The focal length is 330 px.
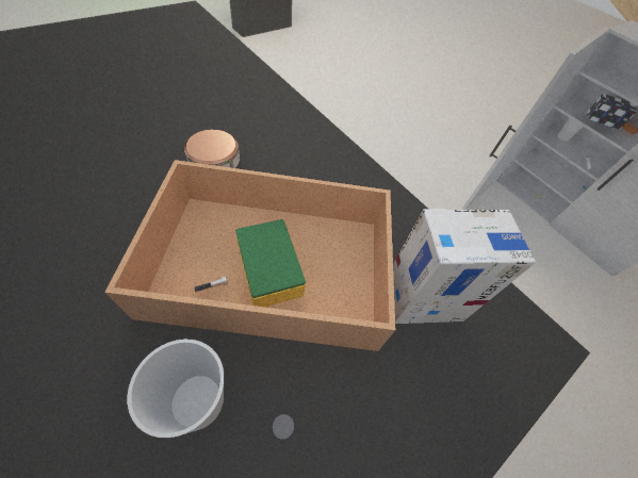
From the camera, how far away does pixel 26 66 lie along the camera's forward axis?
0.664 m

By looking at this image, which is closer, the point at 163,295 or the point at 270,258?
the point at 163,295

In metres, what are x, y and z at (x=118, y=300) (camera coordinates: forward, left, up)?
(0.353, 0.213, -0.066)

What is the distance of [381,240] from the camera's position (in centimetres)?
43.9

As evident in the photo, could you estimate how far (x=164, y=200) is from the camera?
16.75 inches

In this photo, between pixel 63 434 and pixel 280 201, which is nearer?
pixel 63 434

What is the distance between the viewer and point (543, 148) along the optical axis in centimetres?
158.9

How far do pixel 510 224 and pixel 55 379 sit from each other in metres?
0.504

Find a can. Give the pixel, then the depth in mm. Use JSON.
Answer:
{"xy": [213, 149], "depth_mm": 528}

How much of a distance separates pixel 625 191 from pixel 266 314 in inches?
59.97

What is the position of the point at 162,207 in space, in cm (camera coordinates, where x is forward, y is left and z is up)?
(42.2, 20.0, 4.1)

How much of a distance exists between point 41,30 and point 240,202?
706 mm

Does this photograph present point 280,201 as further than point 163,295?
Yes

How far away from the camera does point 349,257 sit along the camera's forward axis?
475 mm

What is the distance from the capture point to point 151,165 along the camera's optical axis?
21.39 inches

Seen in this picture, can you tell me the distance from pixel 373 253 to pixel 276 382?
0.715 feet

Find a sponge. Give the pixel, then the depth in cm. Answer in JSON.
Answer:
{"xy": [270, 263], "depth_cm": 41.0}

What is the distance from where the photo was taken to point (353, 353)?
1.313 feet

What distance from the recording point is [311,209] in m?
0.499

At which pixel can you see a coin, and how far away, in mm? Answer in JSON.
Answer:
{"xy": [282, 426], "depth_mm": 349}

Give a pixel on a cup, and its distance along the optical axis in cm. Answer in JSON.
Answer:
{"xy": [177, 389], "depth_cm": 35.7}
